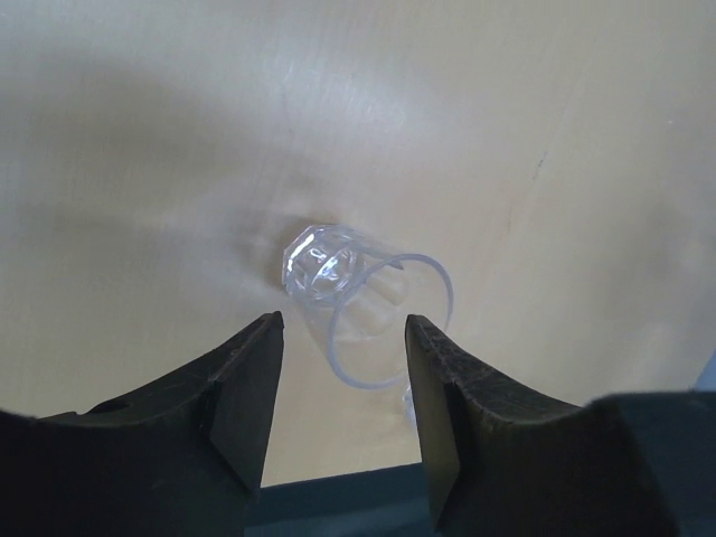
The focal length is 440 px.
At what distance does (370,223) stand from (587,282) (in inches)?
9.94

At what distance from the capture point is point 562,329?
1.323ft

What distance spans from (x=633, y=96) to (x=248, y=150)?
29.5 cm

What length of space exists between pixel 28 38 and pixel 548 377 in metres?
0.444

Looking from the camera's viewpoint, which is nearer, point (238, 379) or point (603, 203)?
point (238, 379)

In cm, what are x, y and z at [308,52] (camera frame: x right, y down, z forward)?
(-2.3, -9.8, 19.1)

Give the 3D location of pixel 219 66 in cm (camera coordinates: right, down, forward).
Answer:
(-5.7, -8.4, 17.6)

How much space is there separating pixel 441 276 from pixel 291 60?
161 millimetres

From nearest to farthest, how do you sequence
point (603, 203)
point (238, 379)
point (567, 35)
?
1. point (238, 379)
2. point (567, 35)
3. point (603, 203)

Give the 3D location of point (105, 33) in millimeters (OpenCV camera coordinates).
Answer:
(-90, -86, 153)

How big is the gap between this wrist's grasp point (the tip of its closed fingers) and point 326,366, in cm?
12.6

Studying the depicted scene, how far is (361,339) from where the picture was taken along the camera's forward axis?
27.5 centimetres

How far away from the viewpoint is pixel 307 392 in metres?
0.268

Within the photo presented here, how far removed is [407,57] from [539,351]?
289 mm

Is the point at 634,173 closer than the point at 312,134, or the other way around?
the point at 312,134

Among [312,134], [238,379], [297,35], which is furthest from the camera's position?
[312,134]

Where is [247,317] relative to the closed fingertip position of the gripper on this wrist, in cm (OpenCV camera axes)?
(-5.3, 0.6, 7.7)

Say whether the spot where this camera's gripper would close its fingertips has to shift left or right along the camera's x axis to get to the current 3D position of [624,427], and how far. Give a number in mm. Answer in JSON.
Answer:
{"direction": "right", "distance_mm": 26}

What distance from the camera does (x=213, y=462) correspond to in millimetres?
80

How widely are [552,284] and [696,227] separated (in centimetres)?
24.0

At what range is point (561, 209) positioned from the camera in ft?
1.086

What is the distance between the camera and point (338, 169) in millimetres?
221

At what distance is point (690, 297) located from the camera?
544 mm

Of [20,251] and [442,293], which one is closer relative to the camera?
[20,251]

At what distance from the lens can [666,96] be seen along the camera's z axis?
347 millimetres

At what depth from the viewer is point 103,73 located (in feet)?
0.516

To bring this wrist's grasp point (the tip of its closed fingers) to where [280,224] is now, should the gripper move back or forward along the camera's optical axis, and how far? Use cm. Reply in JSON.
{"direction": "forward", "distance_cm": 6.7}
